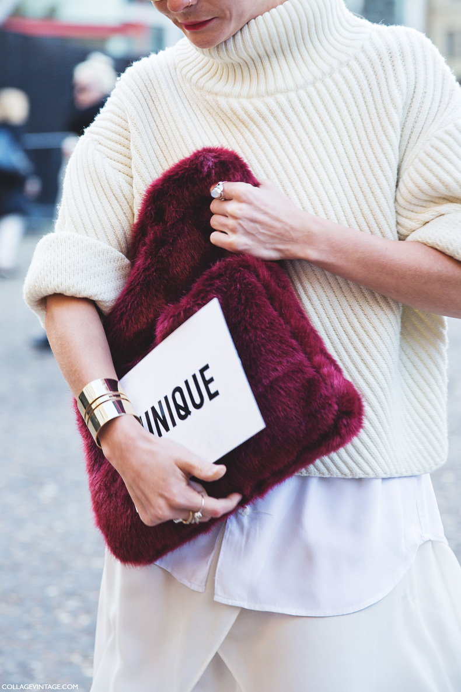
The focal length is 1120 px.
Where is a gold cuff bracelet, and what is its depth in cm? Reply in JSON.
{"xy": [103, 404], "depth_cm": 137.4}
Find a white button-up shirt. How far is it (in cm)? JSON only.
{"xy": [314, 545], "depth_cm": 139.0}
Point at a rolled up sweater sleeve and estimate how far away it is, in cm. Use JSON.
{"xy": [88, 221], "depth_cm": 145.8}
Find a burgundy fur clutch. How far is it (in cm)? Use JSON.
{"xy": [254, 331], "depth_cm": 130.5}
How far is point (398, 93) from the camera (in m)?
1.380
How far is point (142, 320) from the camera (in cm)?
141.7
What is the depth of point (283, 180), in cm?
142.0
